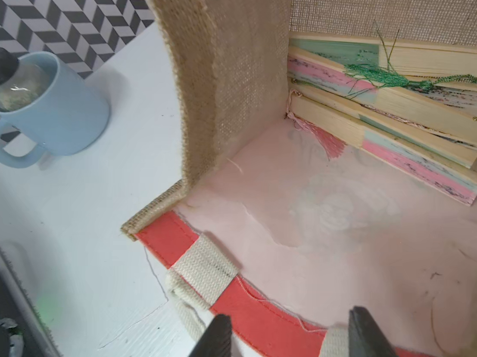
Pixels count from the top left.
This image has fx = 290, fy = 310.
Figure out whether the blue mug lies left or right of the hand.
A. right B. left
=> B
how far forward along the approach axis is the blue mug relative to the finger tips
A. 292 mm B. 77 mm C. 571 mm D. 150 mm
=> A
